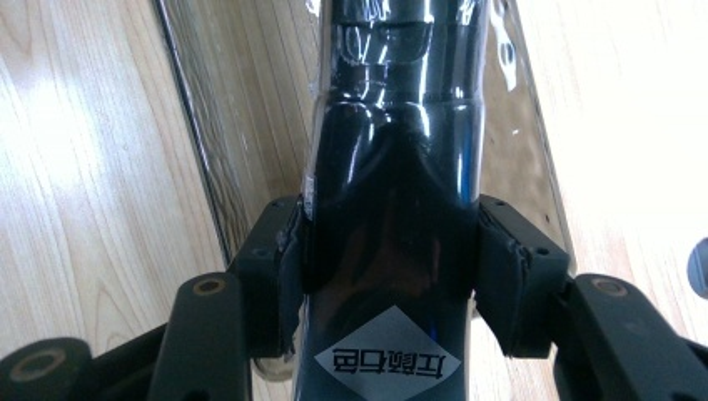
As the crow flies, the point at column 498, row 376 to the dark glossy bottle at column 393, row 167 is 0.233 metres.
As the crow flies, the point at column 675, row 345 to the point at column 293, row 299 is 0.066 metres.
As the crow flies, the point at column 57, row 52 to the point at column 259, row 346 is 0.231 metres.
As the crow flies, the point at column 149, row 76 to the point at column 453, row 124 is 0.204 metres.
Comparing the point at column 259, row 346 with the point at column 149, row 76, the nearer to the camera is the point at column 259, row 346.
